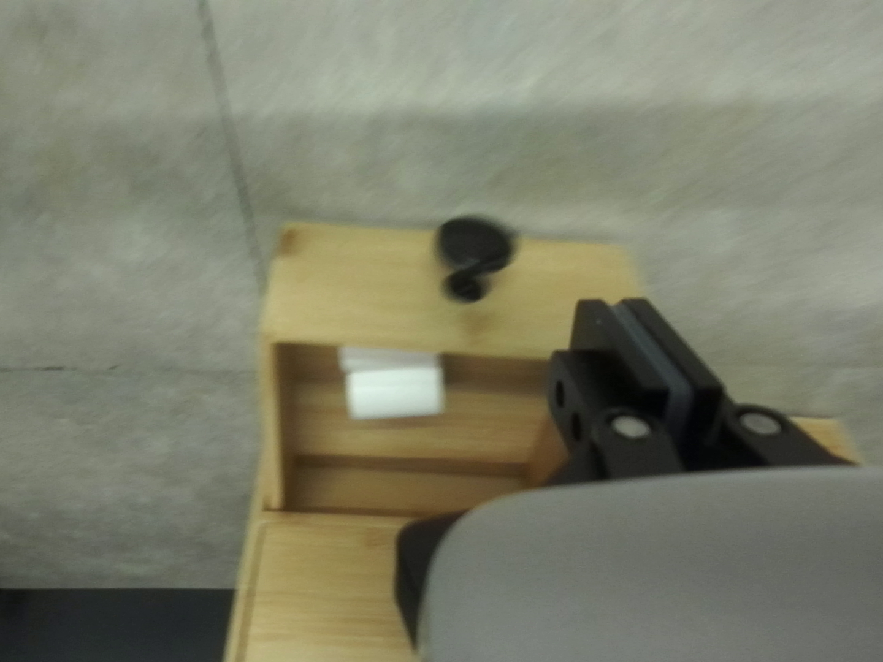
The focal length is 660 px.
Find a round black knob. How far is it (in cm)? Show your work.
Pixel: (474, 246)
Endpoints: (475, 216), (475, 301)
Span in pixels = 301 - 216 = 85 px
True span ≈ 3.3 cm
Distance = focal length · true span / span in pixels = 660 · 3.3 / 85 = 25.6 cm
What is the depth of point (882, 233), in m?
0.295
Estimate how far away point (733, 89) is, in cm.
24.6
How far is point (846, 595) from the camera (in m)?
0.067
